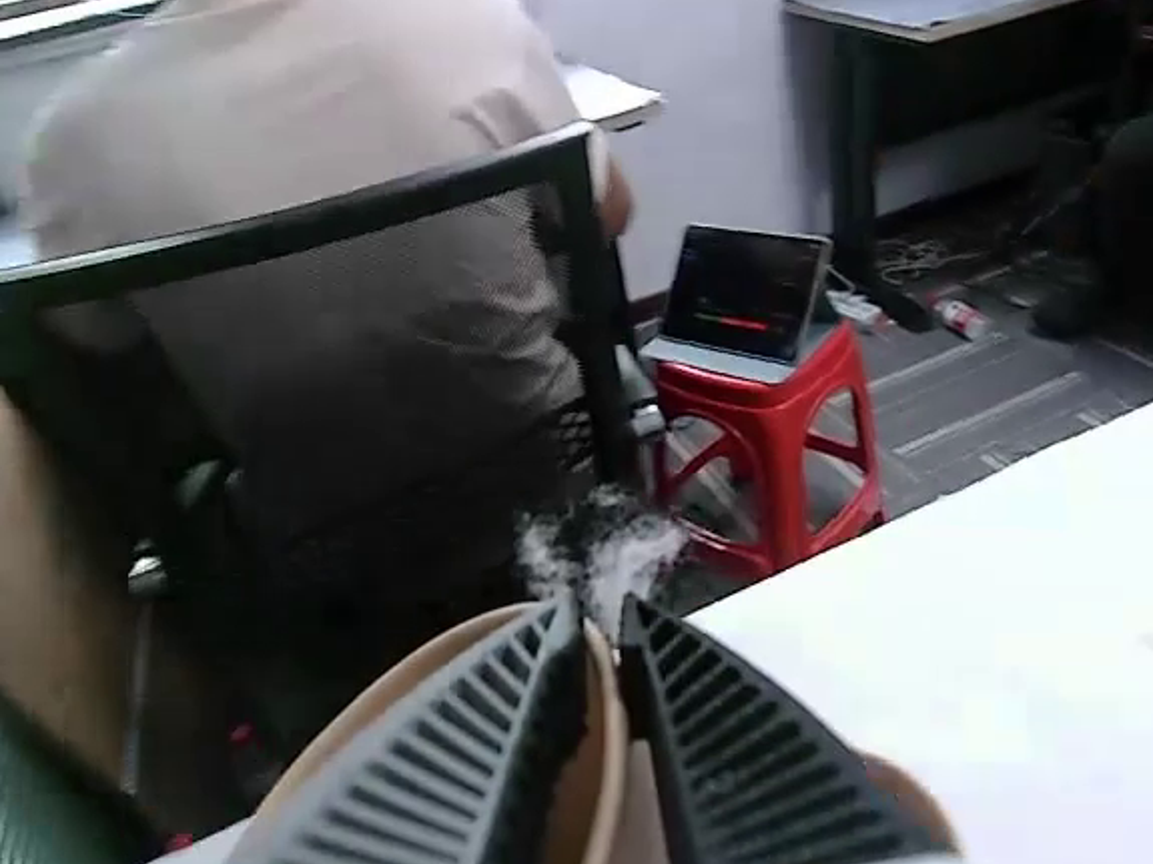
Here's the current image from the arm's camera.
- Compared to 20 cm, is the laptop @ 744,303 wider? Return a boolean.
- true
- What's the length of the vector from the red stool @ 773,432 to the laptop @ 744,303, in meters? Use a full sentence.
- Measured in 3D, the distance from the red stool @ 773,432 to the laptop @ 744,303 is 0.204 m.
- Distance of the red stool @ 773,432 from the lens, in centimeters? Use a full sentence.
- Seen from the camera, the red stool @ 773,432 lies at a depth of 132.8 cm.
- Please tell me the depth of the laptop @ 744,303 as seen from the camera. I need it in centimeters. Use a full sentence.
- From the viewpoint of this photo, the laptop @ 744,303 is 137.5 cm away.
